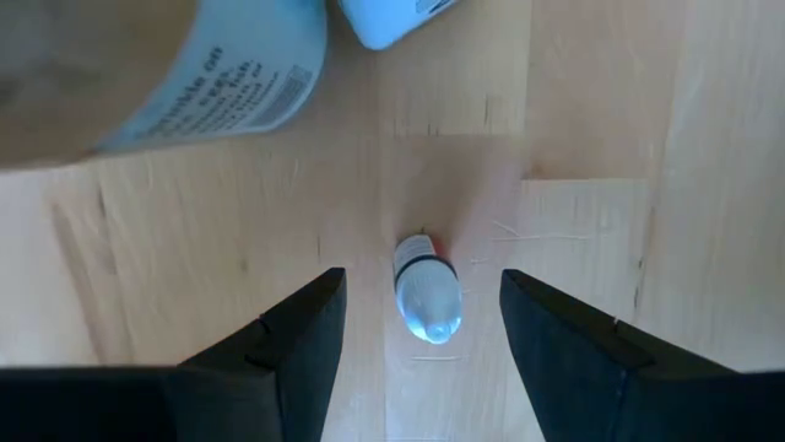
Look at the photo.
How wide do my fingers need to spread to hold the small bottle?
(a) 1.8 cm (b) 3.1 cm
(a) 1.8 cm
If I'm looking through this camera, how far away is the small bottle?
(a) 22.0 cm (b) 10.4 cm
(b) 10.4 cm
